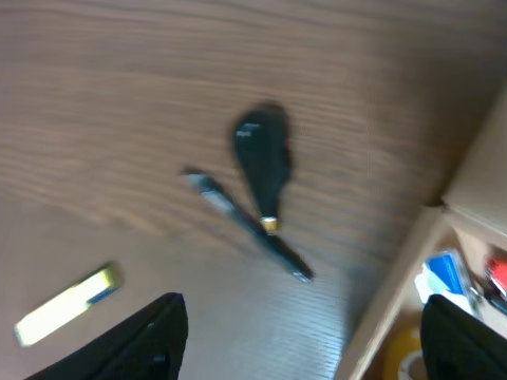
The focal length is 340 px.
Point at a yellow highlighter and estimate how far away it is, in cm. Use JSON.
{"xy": [53, 315], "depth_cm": 31.2}
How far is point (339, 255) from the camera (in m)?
0.262
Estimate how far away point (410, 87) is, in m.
0.254
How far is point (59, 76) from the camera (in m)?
0.337
